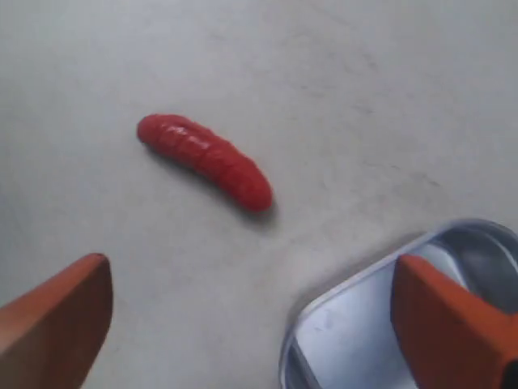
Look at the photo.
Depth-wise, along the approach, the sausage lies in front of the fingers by 4.9 inches.
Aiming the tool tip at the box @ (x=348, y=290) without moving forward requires 2.4 inches to the right and 3.4 inches down.
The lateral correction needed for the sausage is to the left.
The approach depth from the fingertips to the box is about 4.5 inches.
